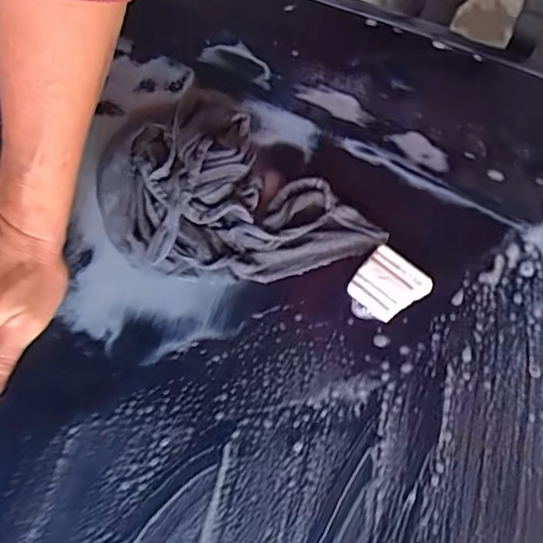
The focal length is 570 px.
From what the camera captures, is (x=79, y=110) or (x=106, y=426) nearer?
(x=79, y=110)

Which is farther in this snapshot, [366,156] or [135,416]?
[366,156]

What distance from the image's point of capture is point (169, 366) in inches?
16.89

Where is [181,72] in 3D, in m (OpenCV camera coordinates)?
(-0.082, -0.181, 0.517)

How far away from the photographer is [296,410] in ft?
1.395

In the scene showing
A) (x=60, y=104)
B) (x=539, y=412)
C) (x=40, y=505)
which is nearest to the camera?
(x=60, y=104)

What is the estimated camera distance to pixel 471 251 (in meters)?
0.487

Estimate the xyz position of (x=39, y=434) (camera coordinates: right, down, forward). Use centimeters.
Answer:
(-16.7, 11.8, 40.9)

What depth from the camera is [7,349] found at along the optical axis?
0.405 metres

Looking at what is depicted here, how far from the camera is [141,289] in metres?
0.446

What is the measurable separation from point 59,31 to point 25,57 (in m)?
0.026

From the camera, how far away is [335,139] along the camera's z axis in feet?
1.681

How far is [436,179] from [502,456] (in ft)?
0.777

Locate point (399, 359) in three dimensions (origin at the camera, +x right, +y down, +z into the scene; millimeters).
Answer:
(100, 69, 446)

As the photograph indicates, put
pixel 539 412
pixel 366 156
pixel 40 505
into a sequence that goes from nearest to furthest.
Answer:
1. pixel 40 505
2. pixel 539 412
3. pixel 366 156

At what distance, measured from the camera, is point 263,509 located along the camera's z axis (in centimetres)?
40.3

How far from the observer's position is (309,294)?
0.457 meters

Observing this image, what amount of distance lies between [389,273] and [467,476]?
6.40 inches

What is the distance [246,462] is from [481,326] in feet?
0.714

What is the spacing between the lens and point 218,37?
1.780ft

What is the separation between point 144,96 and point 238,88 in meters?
0.084

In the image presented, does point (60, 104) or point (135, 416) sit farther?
point (135, 416)

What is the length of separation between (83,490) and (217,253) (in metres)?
0.196
